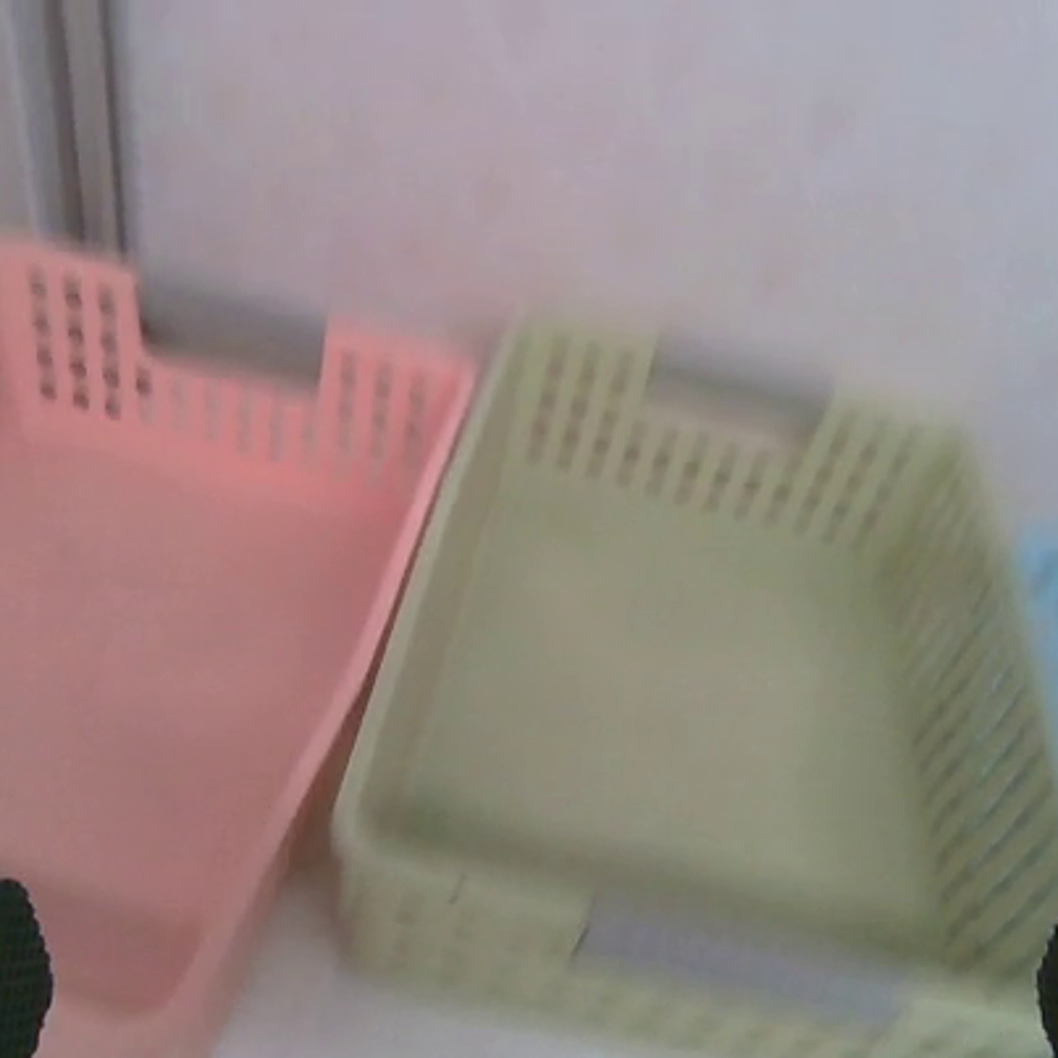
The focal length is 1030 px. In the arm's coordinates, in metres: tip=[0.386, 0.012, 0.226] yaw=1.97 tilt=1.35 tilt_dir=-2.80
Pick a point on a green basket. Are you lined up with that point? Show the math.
Green basket: at (702, 786)
Where the gripper would land, going straight down: below the image
Offset right in the image ≈ 0.107 m
Offset up in the image ≈ 0.197 m
Image right, in the arm's axes = (cos(yaw), sin(yaw)) = (cos(1.97), sin(1.97)) = (-0.389, 0.921)
Image up, in the arm's axes = (-sin(yaw), cos(yaw)) = (-0.921, -0.389)
Move = offset right · image right + offset up · image up = 0.107 · (-0.389, 0.921) + 0.197 · (-0.921, -0.389) = (-0.223, 0.022) m
New position = tip + move = (0.386, 0.012) + (-0.223, 0.022) = (0.163, 0.034) m
Distance to move = √((-0.223)² + 0.022²) = 0.224 m
Lined up (within 0.02 m)? 0.224 ≥ 0.02, so no
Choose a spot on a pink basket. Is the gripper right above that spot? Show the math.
Pink basket: at (48, 584)
Where the gripper would land, going straight down: below the image
Offset right in the image ≈ -0.151 m
Offset up in the image ≈ 0.250 m
Image right, in the arm's axes = (cos(yaw), sin(yaw)) = (cos(1.97), sin(1.97)) = (-0.389, 0.921)
Image up, in the arm's axes = (-sin(yaw), cos(yaw)) = (-0.921, -0.389)
Move = offset right · image right + offset up · image up = -0.151 · (-0.389, 0.921) + 0.250 · (-0.921, -0.389) = (-0.172, -0.236) m
New position = tip + move = (0.386, 0.012) + (-0.172, -0.236) = (0.214, -0.224) m
Distance to move = √((-0.172)² + (-0.236)²) = 0.292 m
Lined up (within 0.02 m)? 0.292 ≥ 0.02, so no
